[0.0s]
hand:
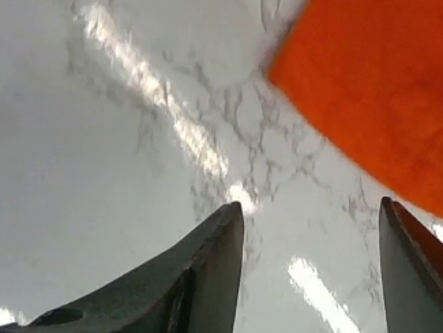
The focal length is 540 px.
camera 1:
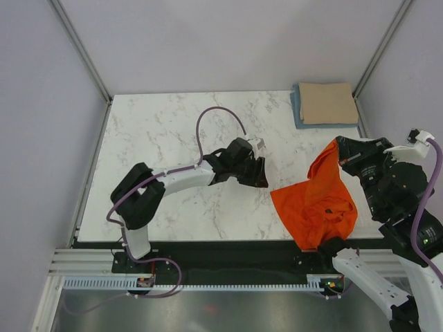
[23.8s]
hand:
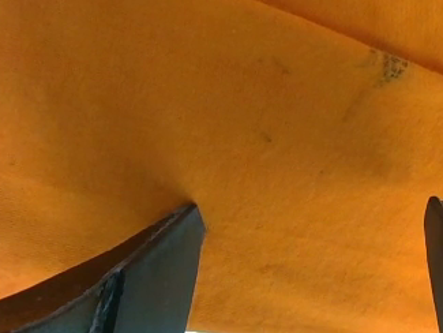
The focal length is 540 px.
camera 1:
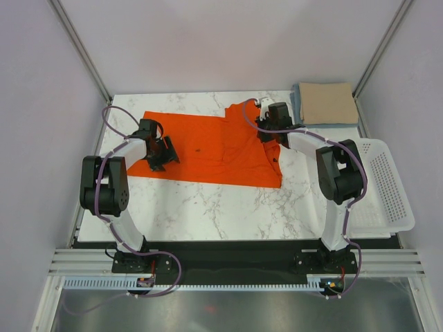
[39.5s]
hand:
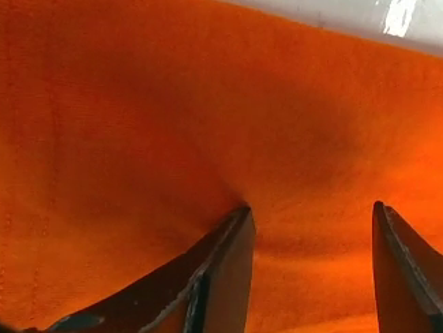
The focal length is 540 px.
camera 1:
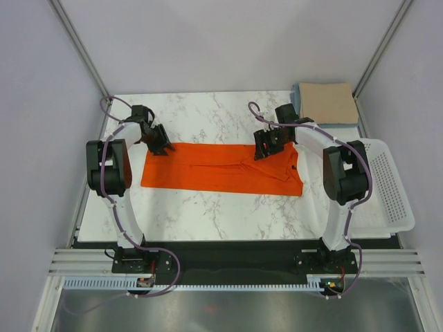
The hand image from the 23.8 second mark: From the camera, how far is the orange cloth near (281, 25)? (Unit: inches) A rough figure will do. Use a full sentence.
The image puts the orange cloth near (281, 25) at a depth of 5 inches.

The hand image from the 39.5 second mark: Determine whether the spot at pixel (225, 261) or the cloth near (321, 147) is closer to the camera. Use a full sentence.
Of the spot at pixel (225, 261) and the cloth near (321, 147), the shallower in depth is the spot at pixel (225, 261).

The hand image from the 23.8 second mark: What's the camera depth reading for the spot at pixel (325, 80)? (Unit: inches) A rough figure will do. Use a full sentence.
Measured from the camera, the spot at pixel (325, 80) is 5 inches away.

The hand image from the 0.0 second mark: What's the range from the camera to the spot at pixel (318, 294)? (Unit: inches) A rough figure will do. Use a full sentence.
The distance from the camera to the spot at pixel (318, 294) comes out to 10 inches.

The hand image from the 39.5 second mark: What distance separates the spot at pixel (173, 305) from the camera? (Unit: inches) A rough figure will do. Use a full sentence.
Looking through the camera, the spot at pixel (173, 305) is about 3 inches away.

